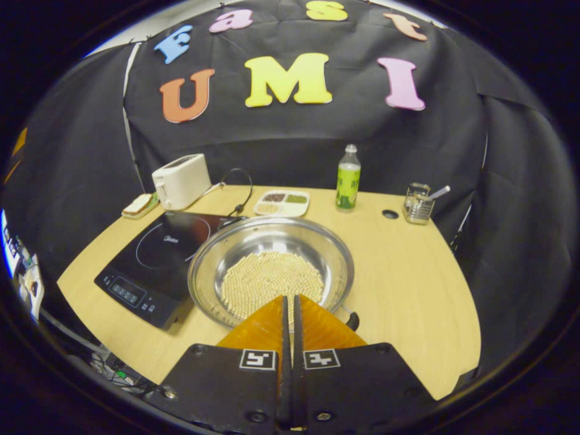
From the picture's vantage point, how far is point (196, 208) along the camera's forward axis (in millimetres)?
638

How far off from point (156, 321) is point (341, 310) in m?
0.314

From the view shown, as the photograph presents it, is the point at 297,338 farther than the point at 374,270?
No

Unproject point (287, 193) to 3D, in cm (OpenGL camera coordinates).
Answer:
(-0.9, 9.5, -67.4)

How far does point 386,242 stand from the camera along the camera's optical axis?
1.437 feet

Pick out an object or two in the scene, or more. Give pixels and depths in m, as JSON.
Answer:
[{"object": "white toaster", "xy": [180, 179], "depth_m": 0.574}, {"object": "sandwich", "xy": [140, 205], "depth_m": 0.567}, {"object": "induction cooktop", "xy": [153, 257], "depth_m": 0.362}, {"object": "green-labelled bottle", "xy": [347, 178], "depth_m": 0.509}, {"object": "pot", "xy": [270, 269], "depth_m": 0.364}, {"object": "spoon", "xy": [440, 193], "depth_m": 0.400}]

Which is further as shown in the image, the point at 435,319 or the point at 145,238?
the point at 145,238

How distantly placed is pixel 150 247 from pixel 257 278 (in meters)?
0.297

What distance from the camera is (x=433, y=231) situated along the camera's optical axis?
451mm

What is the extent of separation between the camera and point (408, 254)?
39.0 centimetres

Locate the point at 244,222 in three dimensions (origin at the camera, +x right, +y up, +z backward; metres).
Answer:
(-0.094, -0.012, -0.400)

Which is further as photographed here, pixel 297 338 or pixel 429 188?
pixel 429 188

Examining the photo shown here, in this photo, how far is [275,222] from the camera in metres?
0.405

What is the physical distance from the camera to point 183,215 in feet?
1.673

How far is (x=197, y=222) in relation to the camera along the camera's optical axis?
0.483 meters

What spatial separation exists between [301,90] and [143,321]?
3.152 ft

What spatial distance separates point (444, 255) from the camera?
36.3cm

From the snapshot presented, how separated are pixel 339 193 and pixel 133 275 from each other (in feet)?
1.944
